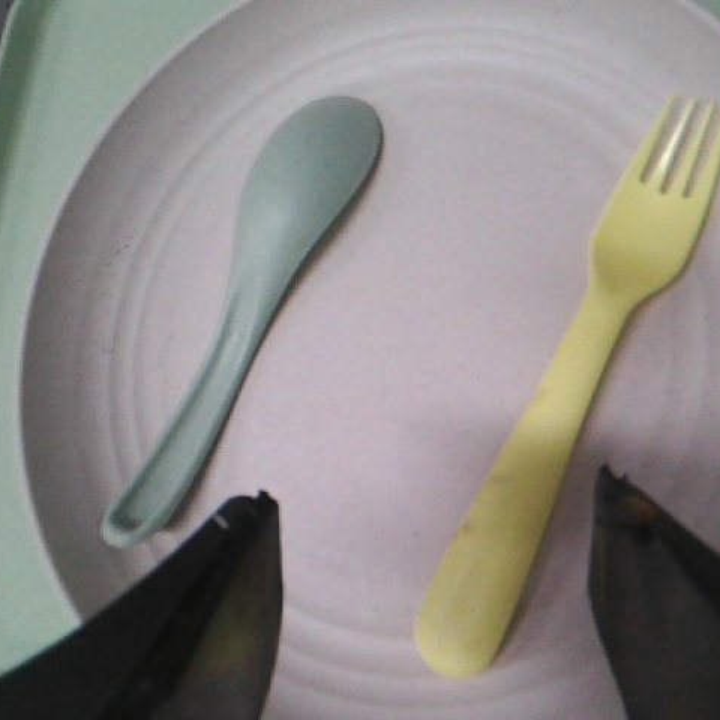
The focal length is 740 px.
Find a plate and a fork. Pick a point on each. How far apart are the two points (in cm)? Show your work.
Plate: pixel (422, 345), depth ≈ 21.5 cm
Fork: pixel (579, 374), depth ≈ 19.3 cm
Difference in the image plane ≈ 4.2 cm
Depth difference = 21.5 − 19.3 = 2.2 cm
Straight-line distance = √(difference in the image plane² + depth difference²) = √(4.2² + 2.2²) = 4.7 cm
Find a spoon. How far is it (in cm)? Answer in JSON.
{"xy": [249, 308], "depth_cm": 22.3}
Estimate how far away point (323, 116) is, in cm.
23.0
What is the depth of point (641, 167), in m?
0.20
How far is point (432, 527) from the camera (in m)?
0.20
